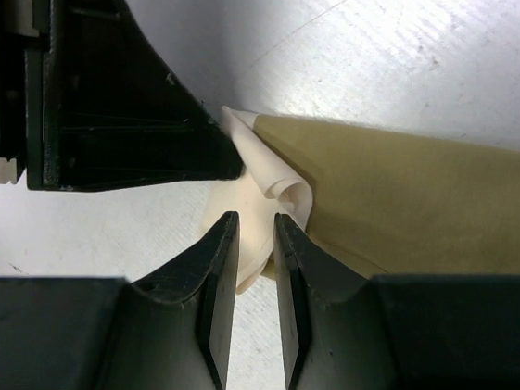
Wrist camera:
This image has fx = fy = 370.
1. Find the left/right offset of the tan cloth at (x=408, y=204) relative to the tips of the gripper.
Roughly 0.066m to the right for the tan cloth at (x=408, y=204).
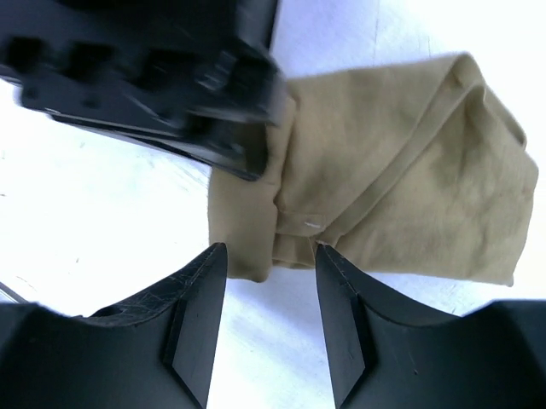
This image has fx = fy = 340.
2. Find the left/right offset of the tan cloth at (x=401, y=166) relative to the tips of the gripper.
Roughly 0.067m to the right for the tan cloth at (x=401, y=166).
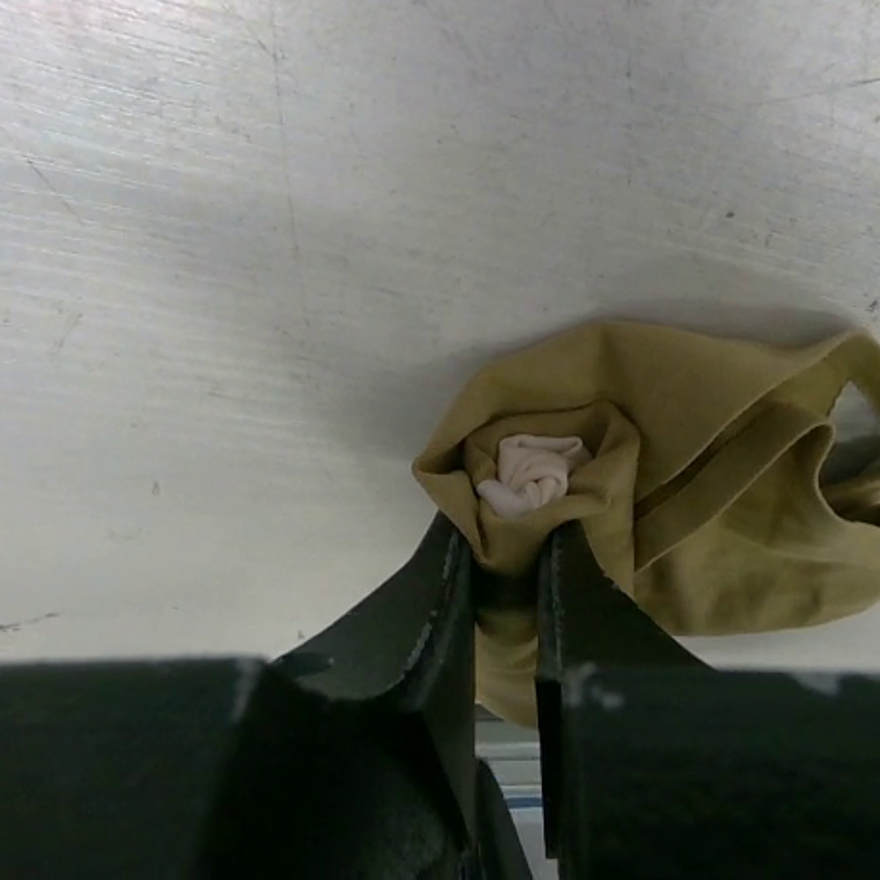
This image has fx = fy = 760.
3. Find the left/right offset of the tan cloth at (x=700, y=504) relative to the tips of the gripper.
Roughly 0.035m to the right for the tan cloth at (x=700, y=504).
